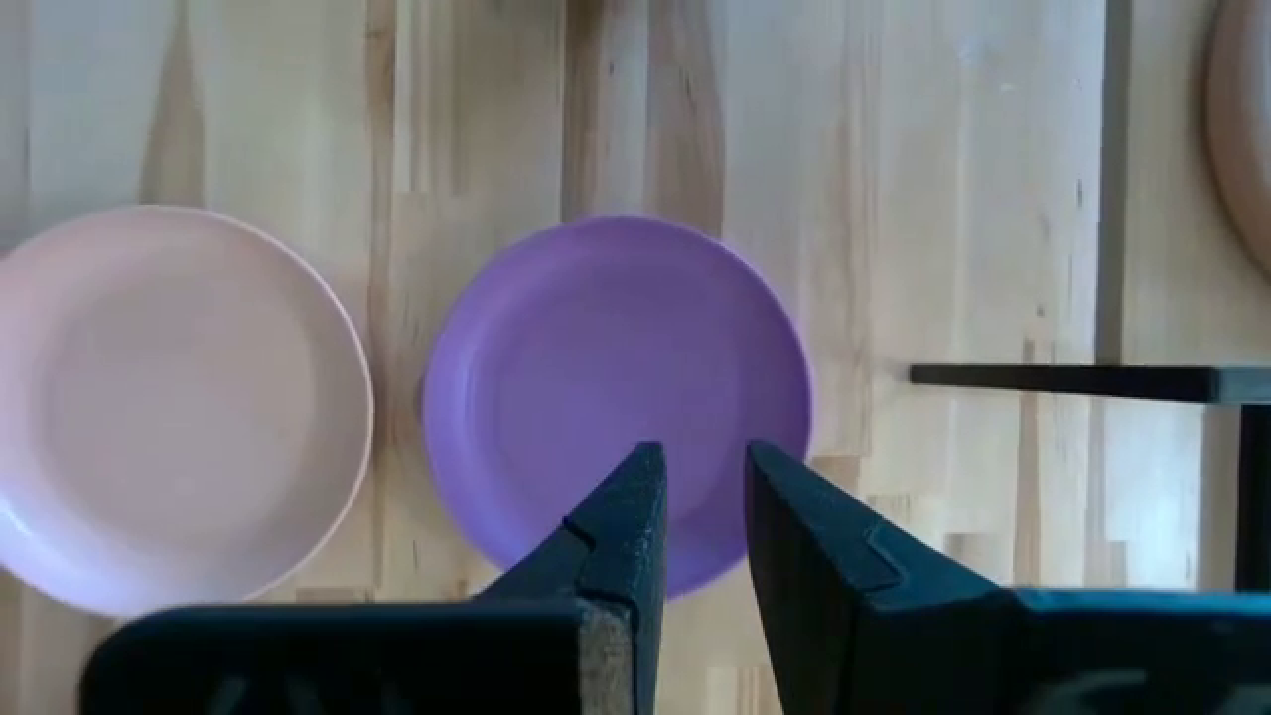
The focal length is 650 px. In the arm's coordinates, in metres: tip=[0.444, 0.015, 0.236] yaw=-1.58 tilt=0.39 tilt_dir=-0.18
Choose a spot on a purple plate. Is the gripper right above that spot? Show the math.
Purple plate: pixel (620, 340)
Where the gripper would land: (636, 406)
Gap right in the image ≈ -0.008 m
Gap up in the image ≈ 0.035 m
Image right, in the arm's axes = (cos(yaw), sin(yaw)) = (cos(-1.58), sin(-1.58)) = (-0.009, -1.000)
Image up, in the arm's axes = (-sin(yaw), cos(yaw)) = (1.000, -0.009)
Move = gap right * image right + gap up * image up = -0.008 * (-0.009, -1.000) + 0.035 * (1.000, -0.009) = (0.035, 0.008) m
Goal = tip + move = (0.444, 0.015) + (0.035, 0.008) = (0.479, 0.023) m
Length of the move = sqrt(0.035^2 + 0.008^2) = 0.036 m
Lined up (within 0.02 m)? 0.036 >= 0.02, so no
